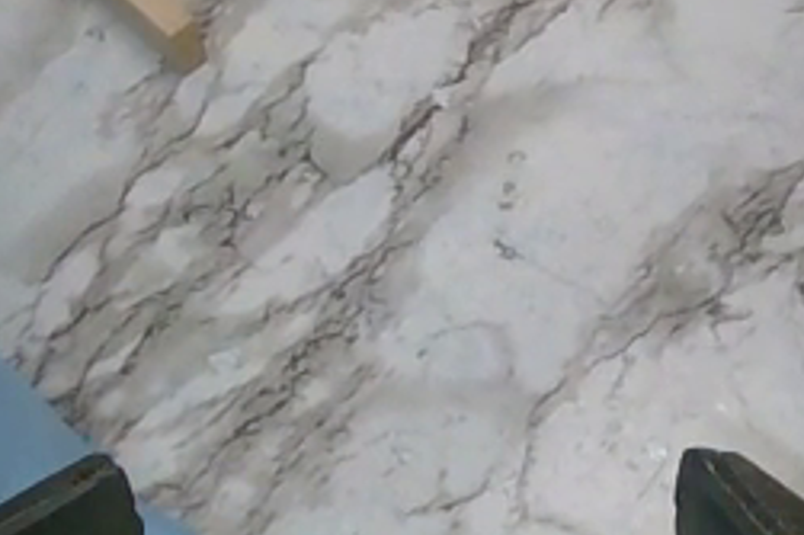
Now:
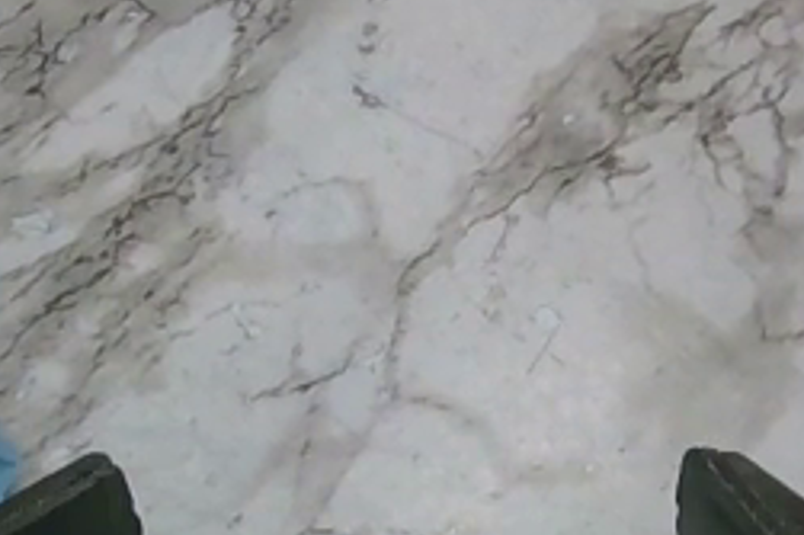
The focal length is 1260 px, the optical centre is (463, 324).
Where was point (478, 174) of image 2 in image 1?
[601, 319]
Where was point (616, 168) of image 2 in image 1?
[722, 314]
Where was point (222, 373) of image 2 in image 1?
[379, 492]
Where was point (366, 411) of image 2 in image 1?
[500, 529]
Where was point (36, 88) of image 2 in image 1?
[228, 240]
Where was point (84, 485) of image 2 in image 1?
on the gripper
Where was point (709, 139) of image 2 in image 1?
out of view
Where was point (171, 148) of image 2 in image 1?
[339, 294]
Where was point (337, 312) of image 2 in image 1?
[477, 441]
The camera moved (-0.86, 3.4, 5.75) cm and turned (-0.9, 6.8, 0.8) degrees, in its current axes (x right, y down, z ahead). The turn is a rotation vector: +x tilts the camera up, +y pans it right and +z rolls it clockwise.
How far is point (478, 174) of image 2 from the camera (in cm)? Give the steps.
In image 1: (601, 319)
Lens distortion: small
Corrected for the turn = (601, 319) rotated by (0.9, -6.8, -0.8) degrees = (451, 298)
Shift in y = 298 - 174 = 124 px
Pixels from centre = 298 - 324 = -26 px
Depth = (focal length * move down - pixels from centre * move ahead) / shift = (1260 * 3.4 - (-26) * 5.75) / 124 = (4284 - (-149.5)) / 124 = 4433.5 / 124 = 35.8 cm
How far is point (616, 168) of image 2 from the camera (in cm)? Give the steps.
In image 1: (722, 314)
Lens distortion: small
Corrected for the turn = (722, 314) rotated by (0.9, -6.8, -0.8) degrees = (569, 292)
Shift in y = 292 - 168 = 124 px
Pixels from centre = 292 - 324 = -32 px
Depth = (focal length * move down - pixels from centre * move ahead) / shift = (1260 * 3.4 - (-32) * 5.75) / 124 = (4284 - (-184)) / 124 = 4468 / 124 = 36.0 cm
